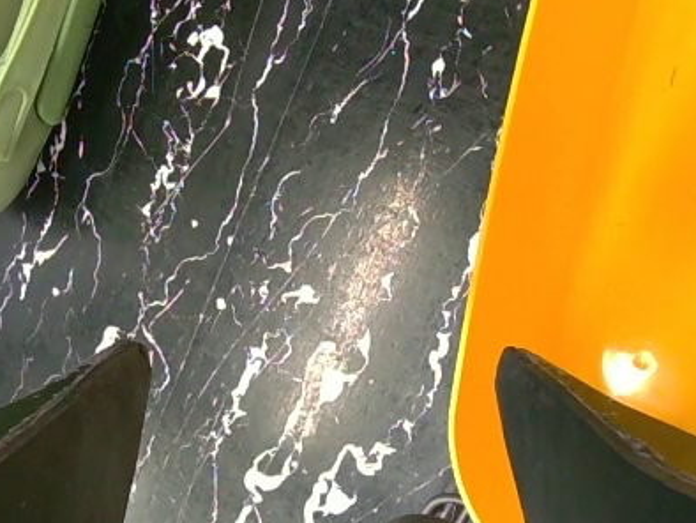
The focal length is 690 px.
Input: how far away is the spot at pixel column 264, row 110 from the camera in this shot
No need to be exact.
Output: 37 centimeters
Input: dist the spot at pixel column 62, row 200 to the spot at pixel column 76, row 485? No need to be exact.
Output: 38 centimeters
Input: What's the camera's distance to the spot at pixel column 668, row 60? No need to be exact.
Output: 28 centimeters
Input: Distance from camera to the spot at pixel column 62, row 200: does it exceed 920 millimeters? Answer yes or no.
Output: no
